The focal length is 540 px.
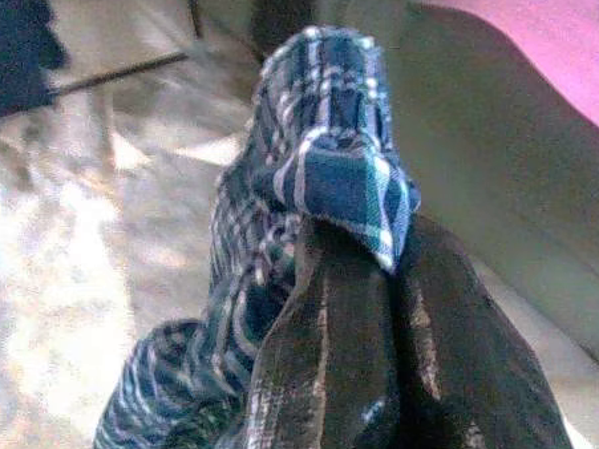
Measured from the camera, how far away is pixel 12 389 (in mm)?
779

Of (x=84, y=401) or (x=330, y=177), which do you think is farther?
(x=84, y=401)

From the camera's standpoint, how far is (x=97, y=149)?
41.57 inches

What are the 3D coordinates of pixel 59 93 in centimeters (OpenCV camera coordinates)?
(-48.8, -26.8, 112.5)

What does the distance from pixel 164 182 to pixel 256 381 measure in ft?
3.28

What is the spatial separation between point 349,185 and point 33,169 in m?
1.06

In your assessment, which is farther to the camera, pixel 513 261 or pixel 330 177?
pixel 513 261

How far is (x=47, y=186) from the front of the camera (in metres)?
0.99

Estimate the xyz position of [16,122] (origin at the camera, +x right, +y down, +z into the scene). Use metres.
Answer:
(-0.544, -0.197, 1.072)

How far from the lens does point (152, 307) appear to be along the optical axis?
86.9cm

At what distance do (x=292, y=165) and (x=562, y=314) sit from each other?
0.90 meters

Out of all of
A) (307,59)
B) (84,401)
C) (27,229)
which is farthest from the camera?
(27,229)

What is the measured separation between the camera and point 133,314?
86.0 cm

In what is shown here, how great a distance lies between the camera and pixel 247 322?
11.9 cm

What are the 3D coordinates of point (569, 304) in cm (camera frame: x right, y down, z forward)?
(43.1, 12.9, 83.5)

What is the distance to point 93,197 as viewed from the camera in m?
0.99

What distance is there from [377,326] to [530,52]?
0.73 meters

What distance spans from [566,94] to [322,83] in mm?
661

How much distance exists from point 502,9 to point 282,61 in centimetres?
72.9

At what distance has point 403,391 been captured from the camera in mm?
61

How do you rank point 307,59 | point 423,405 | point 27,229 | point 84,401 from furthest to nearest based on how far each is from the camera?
point 27,229 > point 84,401 > point 307,59 > point 423,405

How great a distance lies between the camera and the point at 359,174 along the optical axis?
0.07m

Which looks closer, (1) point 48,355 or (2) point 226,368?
(2) point 226,368
